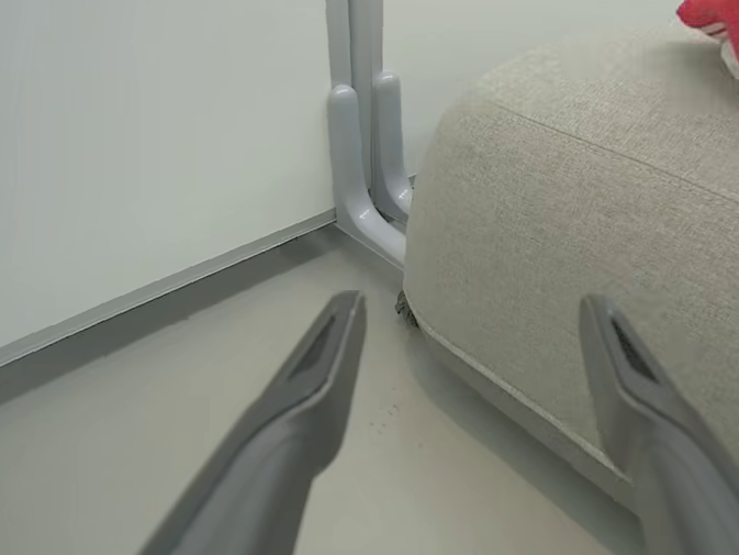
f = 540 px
- From where this photo was taken, how far away is the spot at pixel column 732, row 481, in millimetres? Reply in plain English.
- In this image, the depth of the spot at pixel column 732, row 481 is roughly 61 millimetres.
- Okay, the grey post at column 353, row 124 versus the spot at pixel column 515, row 32: which one's closer to the camera? Reply in plain English.
- Comparing how far the grey post at column 353, row 124 and the spot at pixel column 515, row 32 are from the camera, the nearer is the grey post at column 353, row 124.
- Depth of the spot at pixel column 149, row 212 from the viewer, in millimetres? Reply in plain English.
- The z-distance from the camera to the spot at pixel column 149, row 212 is 564 millimetres.
- For this photo, is the spot at pixel column 345, row 95 or the spot at pixel column 107, row 466 closer to the camera? Reply in plain English.
- The spot at pixel column 345, row 95 and the spot at pixel column 107, row 466 differ in depth, and the closer of them is the spot at pixel column 107, row 466.
- Please identify which of the spot at pixel column 266, row 74 and the spot at pixel column 651, row 454 is nearest the camera. Reply in plain English.
- Of the spot at pixel column 266, row 74 and the spot at pixel column 651, row 454, the shallower in depth is the spot at pixel column 651, row 454.
- how far between the grey post at column 353, row 124 and the spot at pixel column 651, row 454
(Unit: millimetres) Reply in plain English.
- The distance separating the grey post at column 353, row 124 and the spot at pixel column 651, row 454 is roughly 621 millimetres.
